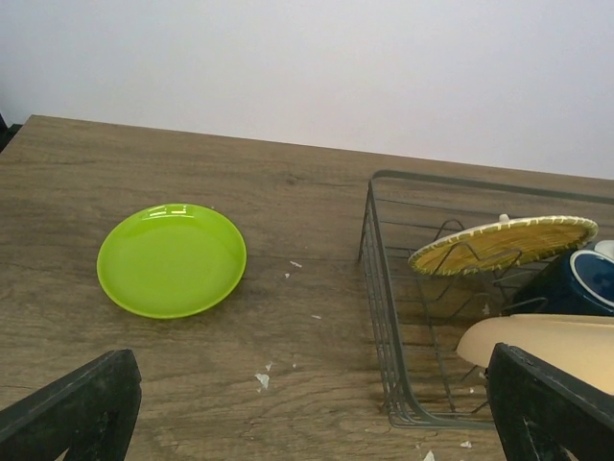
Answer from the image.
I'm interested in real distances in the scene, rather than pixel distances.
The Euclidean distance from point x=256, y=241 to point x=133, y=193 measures 17.0 cm.
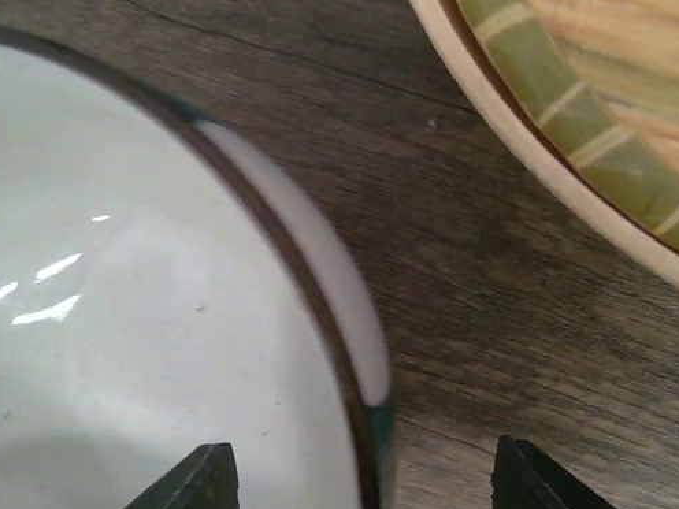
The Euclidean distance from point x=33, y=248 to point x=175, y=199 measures 4.1 cm.
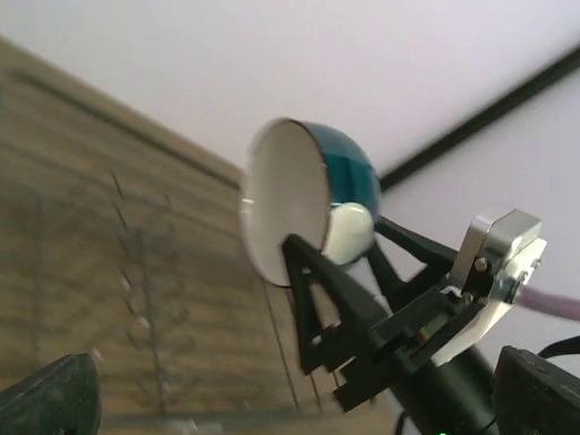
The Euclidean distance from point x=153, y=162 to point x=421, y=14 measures 42.9 cm.
